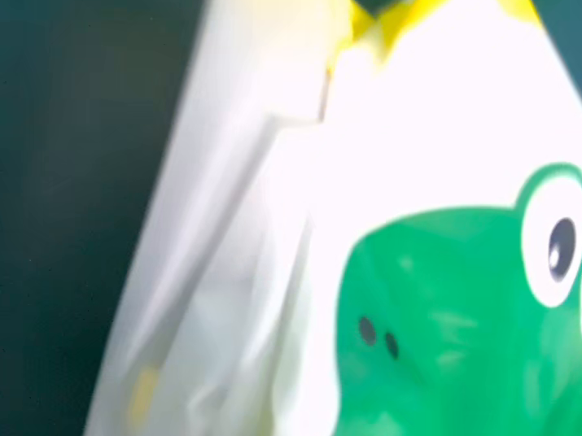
**Range to point (531, 141)?**
11.3 cm

**Depth to point (548, 319), please.**
12.4 cm

**how far away is point (334, 64) from the camera in this shot**
7.7 cm

**Checking: how far is point (434, 151) from my camera right now?**
9.2 cm

**So how far away from us is point (37, 10) in this picture?**
7.2 cm

**How far apart, point to point, are point (37, 10) and point (548, 319)?**
11.2 cm

